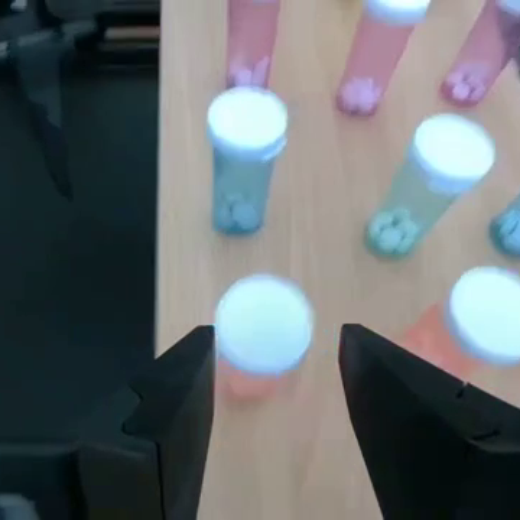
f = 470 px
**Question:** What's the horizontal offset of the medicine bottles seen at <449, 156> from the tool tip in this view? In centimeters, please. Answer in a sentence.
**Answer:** With respect to the gripper tips, the lateral displacement of the medicine bottles seen at <449, 156> is 6.3 cm right.

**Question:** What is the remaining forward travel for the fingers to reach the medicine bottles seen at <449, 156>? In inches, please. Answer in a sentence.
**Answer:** Along where the gripper points, the separation between its tips and the medicine bottles seen at <449, 156> is 2.5 in.

